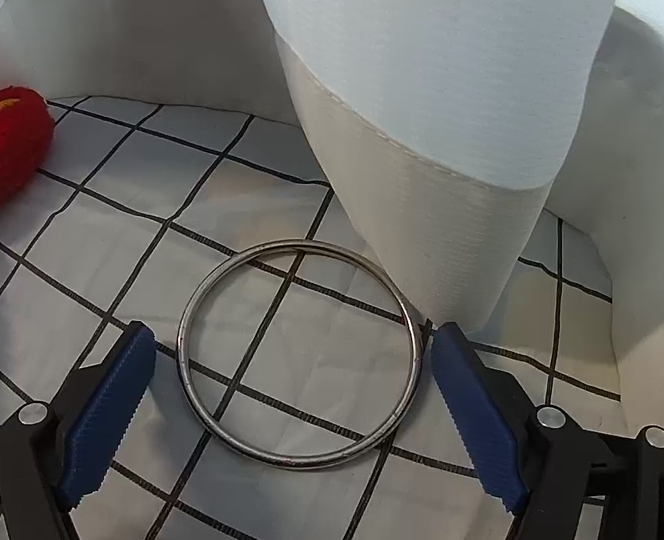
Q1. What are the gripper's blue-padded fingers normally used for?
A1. Grasping and holding objects.

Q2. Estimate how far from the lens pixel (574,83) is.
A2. Approximately 5.2 centimeters.

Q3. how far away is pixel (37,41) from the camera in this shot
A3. Approximately 13.4 centimeters.

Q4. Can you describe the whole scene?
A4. A shiny metal ring lies on white fabric with dark grid lines, between two black gripper fingers with blue pads. A white and cream piece of cloth comes down from the top behind the ring. Part of a red fuzzy object shows at the left edge, and pale material rises around the back and right.

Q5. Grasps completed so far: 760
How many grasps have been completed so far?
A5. 760 grasps

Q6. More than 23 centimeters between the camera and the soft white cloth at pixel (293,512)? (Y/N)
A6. N.

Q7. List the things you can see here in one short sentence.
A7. A metal ring, white fabric with dark grid lines, a white and cream piece of cloth, part of a red fuzzy object, and two gripper fingers with blue pads.

